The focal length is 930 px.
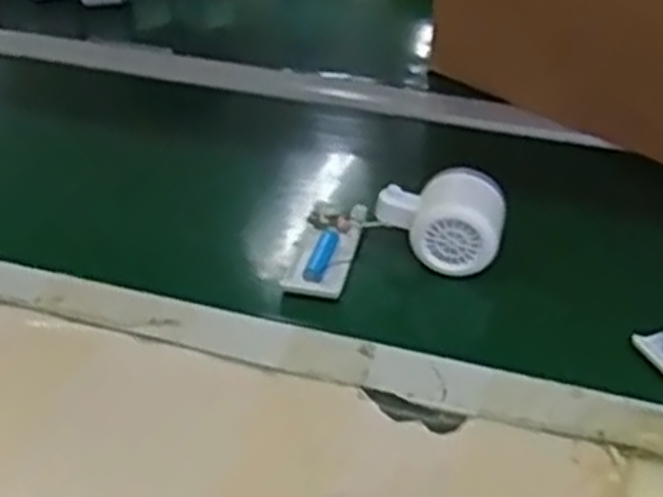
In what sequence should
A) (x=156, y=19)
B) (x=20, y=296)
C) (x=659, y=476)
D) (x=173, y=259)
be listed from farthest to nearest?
(x=173, y=259) → (x=156, y=19) → (x=20, y=296) → (x=659, y=476)

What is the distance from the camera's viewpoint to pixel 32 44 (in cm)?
97.0

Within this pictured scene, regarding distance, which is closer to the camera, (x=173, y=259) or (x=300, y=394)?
(x=300, y=394)

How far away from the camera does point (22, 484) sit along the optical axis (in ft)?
1.60

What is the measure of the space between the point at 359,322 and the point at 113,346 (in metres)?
0.16

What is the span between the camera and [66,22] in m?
1.08

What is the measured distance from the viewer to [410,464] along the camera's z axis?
1.646 ft

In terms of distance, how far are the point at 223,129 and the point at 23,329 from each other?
630 millimetres

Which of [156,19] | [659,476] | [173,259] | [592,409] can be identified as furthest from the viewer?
[173,259]

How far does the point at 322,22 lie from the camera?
1190 millimetres

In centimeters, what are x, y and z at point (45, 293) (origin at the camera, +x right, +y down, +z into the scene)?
(-18.8, 3.0, 61.2)

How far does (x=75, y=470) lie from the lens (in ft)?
1.63

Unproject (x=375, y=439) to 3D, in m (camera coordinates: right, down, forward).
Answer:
(0.024, 0.106, 0.517)

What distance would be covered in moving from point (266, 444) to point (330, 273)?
0.491ft

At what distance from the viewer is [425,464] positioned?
502 millimetres

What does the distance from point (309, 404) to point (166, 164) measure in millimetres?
735

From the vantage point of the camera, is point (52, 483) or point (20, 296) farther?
point (20, 296)

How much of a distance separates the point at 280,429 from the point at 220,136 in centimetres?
70.9

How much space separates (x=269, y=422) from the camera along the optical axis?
0.53 m

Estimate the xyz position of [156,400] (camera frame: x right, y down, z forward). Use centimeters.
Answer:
(-10.0, 8.7, 53.5)

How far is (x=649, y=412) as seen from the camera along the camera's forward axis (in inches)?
21.02

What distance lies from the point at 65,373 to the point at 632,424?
0.33m

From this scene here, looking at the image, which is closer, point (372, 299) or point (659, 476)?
point (659, 476)
